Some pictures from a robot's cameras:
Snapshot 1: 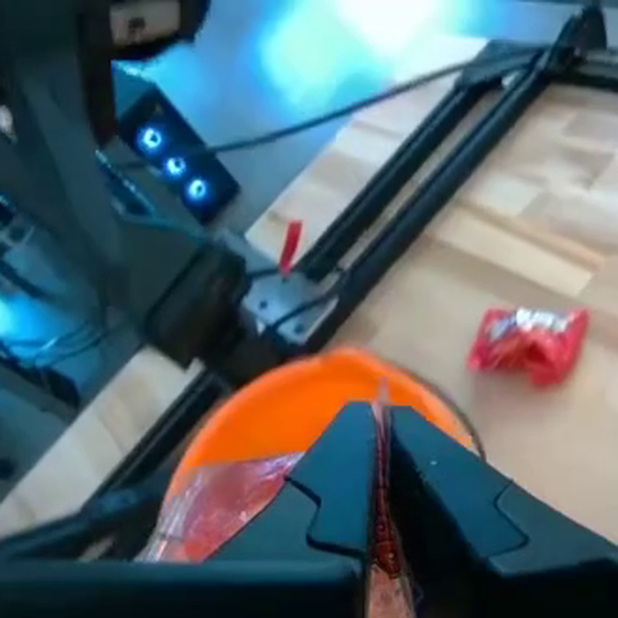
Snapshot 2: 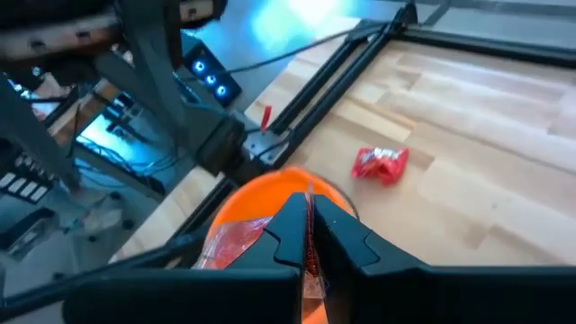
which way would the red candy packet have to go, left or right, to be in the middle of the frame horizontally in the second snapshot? left
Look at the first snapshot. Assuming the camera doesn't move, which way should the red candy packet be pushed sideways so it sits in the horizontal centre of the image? left
